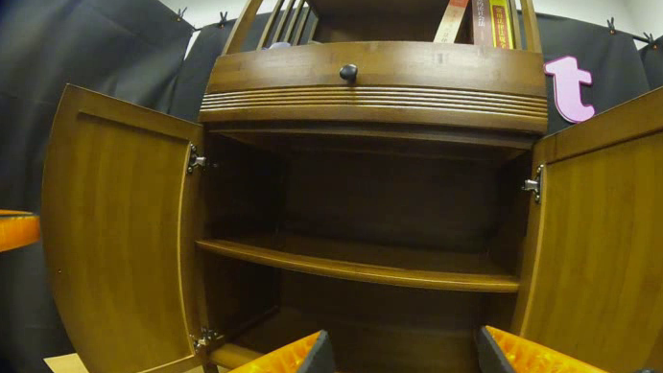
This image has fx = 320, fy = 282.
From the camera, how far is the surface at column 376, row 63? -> ~42 centimeters
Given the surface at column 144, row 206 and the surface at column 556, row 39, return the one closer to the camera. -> the surface at column 144, row 206
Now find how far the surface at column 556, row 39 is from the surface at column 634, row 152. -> ~103 centimeters
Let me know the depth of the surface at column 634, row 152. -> ~14 centimeters
